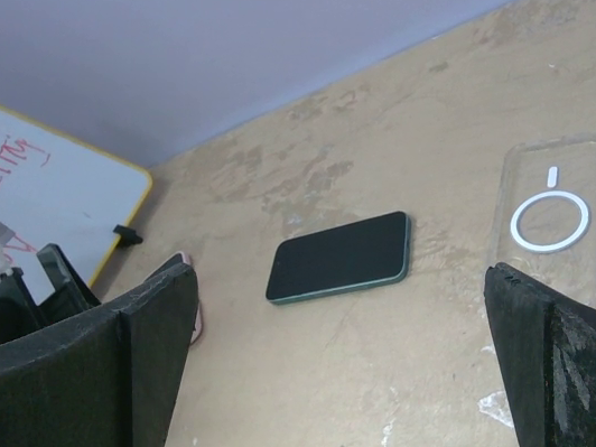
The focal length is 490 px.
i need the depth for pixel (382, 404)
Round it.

0.34 m

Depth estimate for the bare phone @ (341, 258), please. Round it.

0.44 m

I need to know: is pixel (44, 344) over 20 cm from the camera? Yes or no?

no

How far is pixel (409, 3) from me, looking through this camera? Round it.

0.59 m

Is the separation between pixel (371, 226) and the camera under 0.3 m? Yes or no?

no

